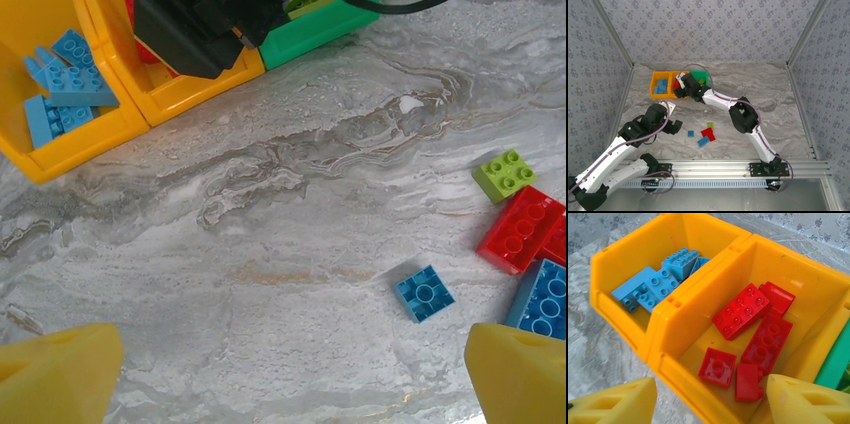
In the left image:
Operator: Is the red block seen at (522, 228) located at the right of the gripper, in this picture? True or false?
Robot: True
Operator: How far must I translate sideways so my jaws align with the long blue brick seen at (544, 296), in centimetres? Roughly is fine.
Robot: Right by 18 cm
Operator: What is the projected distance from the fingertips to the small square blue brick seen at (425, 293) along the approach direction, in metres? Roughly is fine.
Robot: 0.14 m
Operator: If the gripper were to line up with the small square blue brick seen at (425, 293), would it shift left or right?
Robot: Right
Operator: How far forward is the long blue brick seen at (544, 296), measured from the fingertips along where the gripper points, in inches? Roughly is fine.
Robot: 5 in
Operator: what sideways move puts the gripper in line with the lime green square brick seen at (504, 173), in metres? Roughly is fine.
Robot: Right by 0.17 m
